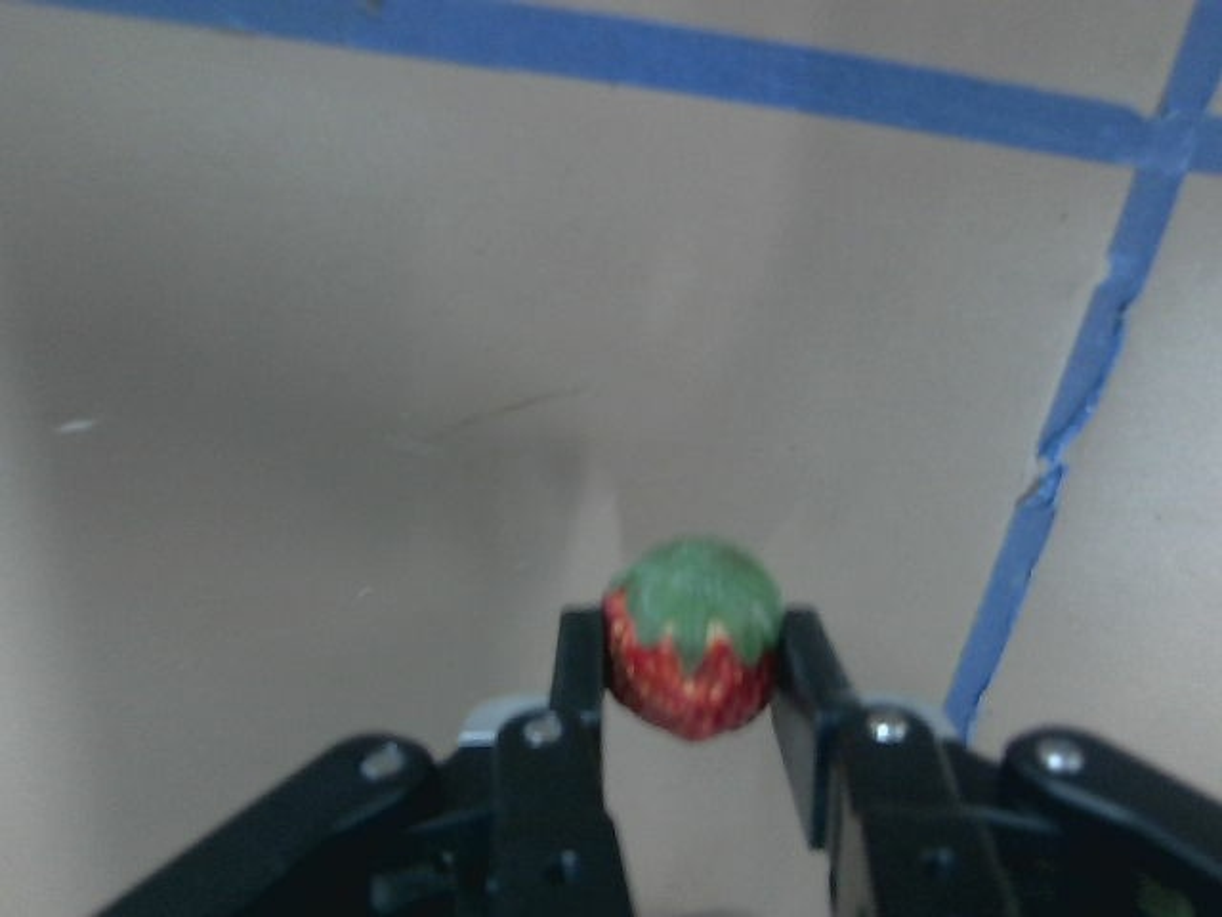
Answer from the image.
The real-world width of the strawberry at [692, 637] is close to 3 centimetres.
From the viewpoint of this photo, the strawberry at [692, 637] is 14 centimetres away.
